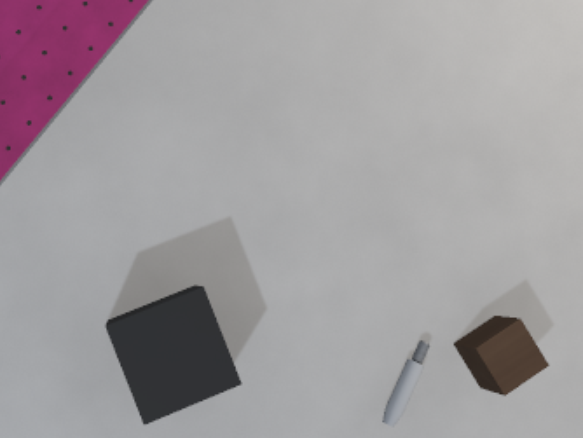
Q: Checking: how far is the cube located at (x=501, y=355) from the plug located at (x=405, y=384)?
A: 4.7 centimeters or so.
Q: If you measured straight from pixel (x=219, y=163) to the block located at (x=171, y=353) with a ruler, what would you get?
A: Just about 10.2 centimeters.
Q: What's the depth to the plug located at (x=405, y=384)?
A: The depth is 38.9 centimeters.
